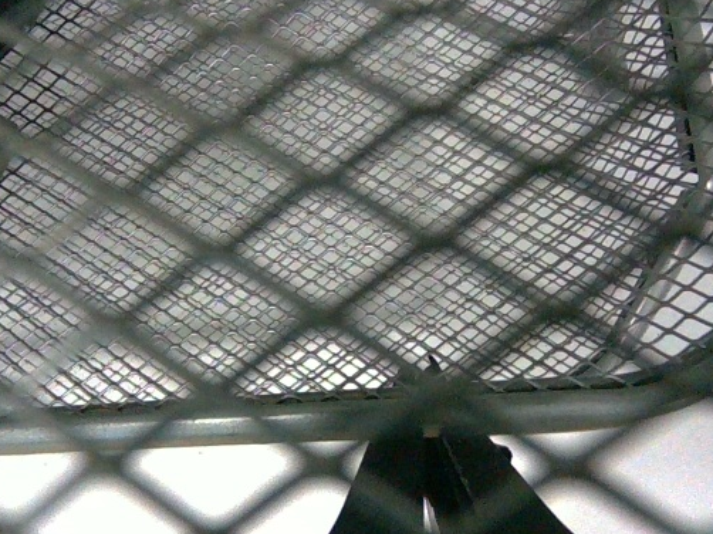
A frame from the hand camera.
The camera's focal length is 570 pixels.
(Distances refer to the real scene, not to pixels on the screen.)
> How far is point (x=466, y=500) away from point (x=565, y=404)? Tell me briefly.
1.5 inches
> depth from camera for point (x=456, y=513)
Answer in a sentence.
I'd estimate 2.9 inches.
> How far away does point (x=565, y=404) sit from the point where this was shot? Answer in a sentence.
Its depth is about 3.9 inches.
